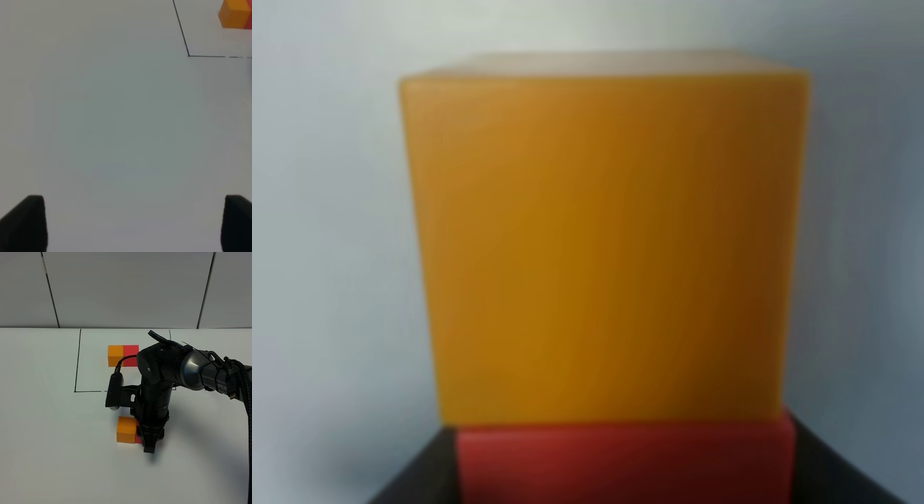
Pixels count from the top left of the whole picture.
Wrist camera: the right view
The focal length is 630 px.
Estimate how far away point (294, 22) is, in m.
0.116
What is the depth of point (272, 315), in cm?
13.4
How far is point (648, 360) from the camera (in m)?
0.085
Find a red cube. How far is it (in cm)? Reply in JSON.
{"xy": [625, 461], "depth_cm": 8.9}
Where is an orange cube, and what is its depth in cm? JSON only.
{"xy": [603, 242], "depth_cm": 8.0}
